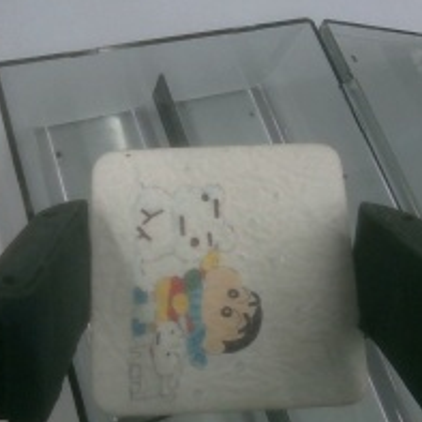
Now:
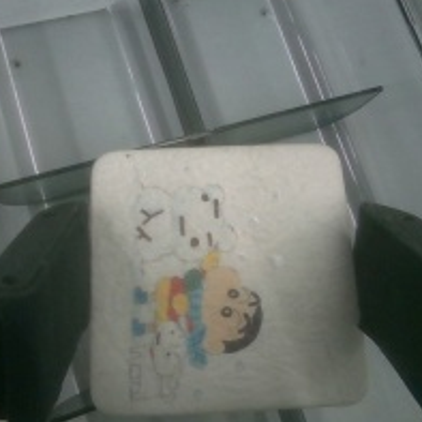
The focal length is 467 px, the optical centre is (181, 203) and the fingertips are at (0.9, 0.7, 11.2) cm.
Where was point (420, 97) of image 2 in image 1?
[372, 182]
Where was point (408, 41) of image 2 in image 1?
[361, 141]
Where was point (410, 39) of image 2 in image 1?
[363, 140]
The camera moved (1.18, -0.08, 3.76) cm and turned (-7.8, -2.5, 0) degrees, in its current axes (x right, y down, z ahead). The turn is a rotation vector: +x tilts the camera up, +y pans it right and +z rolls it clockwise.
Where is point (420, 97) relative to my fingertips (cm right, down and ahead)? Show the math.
Same point in image 1: (372, 182)
Lens distortion: small
With the camera's turn undone = (372, 182) rotated by (7.8, 2.5, 0) degrees = (400, 116)
Parallax in x = 400 - 420 = -20 px
Pixels from centre = 400 - 181 = 219 px
Depth = (focal length * move right - pixels from centre * move ahead) / parallax = (467 * 1.18 - 219 * 3.76) / (-20) = (551.06 - 823.44) / (-20) = -272.38 / (-20) = 13.6 cm
Right of the camera = (x - centre x) * depth / focal length = (420 - 181) * 13.6 / 467 = 7.0 cm
Down from the camera = (y - centre y) * depth / focal length = (97 - 203) * 13.6 / 467 = -3.1 cm
Offset = (right, down, depth) - fingertips = (7.0, -3.1, 13.6) - (0.9, 0.7, 11.2) = (6.1, -3.8, 2.4) cm
Would closing now pinch that exact spot? no
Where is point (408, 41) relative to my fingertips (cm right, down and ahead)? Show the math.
Same point in image 1: (361, 141)
Lens distortion: small
With the camera's turn undone = (361, 141) rotated by (7.8, 2.5, 0) degrees = (390, 73)
Parallax in y = 73 - 41 = 32 px
Pixels from centre = 73 - 203 = -130 px
Depth = (focal length * move down - pixels from centre * move ahead) / parallax = (467 * (-0.08) - (-130) * 3.76) / 32 = (-37.36 - (-488.8)) / 32 = 451.44 / 32 = 14.1 cm
Right of the camera = (x - centre x) * depth / focal length = (408 - 181) * 14.1 / 467 = 6.9 cm
Down from the camera = (y - centre y) * depth / focal length = (41 - 203) * 14.1 / 467 = -4.9 cm
Offset = (right, down, depth) - fingertips = (6.9, -4.9, 14.1) - (0.9, 0.7, 11.2) = (6.0, -5.6, 2.9) cm
Would closing now pinch that exact spot? no
